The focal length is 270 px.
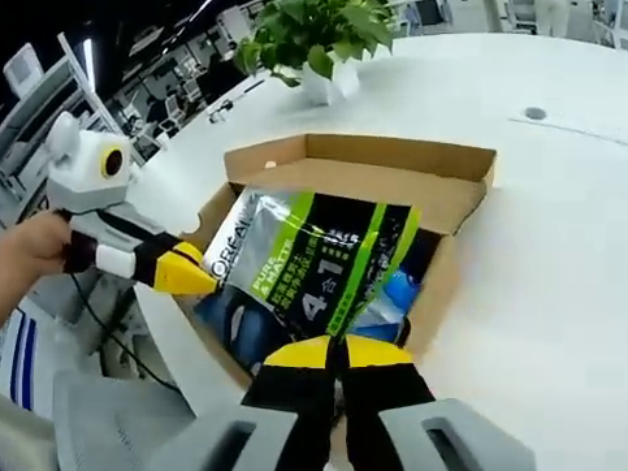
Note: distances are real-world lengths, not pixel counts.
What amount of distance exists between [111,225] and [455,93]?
1.856ft

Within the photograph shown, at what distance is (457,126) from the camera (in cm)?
35.8

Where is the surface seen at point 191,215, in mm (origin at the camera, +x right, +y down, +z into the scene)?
(-269, -41, 560)

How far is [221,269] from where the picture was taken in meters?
0.202

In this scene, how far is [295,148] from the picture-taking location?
0.424 metres

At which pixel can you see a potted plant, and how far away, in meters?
(310,33), 0.446 meters

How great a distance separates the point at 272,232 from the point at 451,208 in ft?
0.483

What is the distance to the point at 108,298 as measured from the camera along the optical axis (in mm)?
1310

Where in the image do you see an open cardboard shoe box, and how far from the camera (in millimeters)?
(368, 156), 358 millimeters

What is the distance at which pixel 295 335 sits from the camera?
0.552 feet

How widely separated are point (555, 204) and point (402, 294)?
0.209 m

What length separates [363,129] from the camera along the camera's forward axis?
46.6 cm

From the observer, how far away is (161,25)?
3.843 metres

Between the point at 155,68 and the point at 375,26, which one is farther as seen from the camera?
the point at 155,68

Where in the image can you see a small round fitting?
(535, 113)

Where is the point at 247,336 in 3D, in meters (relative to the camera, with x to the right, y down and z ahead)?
(-0.047, 0.071, 0.180)

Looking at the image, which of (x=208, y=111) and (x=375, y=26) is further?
(x=208, y=111)

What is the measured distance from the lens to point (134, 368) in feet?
4.369

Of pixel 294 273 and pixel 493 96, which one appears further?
pixel 493 96

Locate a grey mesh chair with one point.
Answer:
(102,430)
